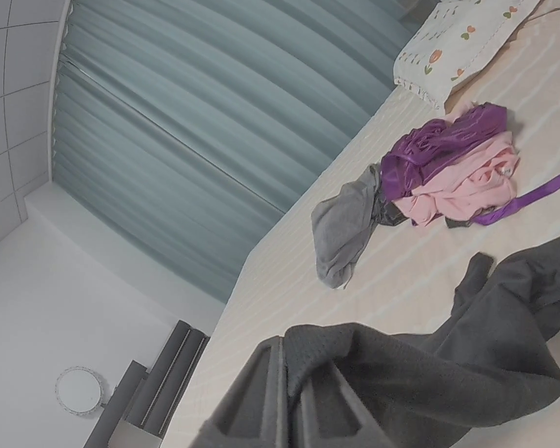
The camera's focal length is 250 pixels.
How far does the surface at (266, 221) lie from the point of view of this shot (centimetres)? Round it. About 213 centimetres.
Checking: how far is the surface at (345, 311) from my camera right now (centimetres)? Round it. About 49 centimetres.
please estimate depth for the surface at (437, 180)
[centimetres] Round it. About 36 centimetres.
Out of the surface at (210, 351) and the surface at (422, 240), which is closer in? The surface at (422, 240).
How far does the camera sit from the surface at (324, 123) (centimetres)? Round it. About 155 centimetres.
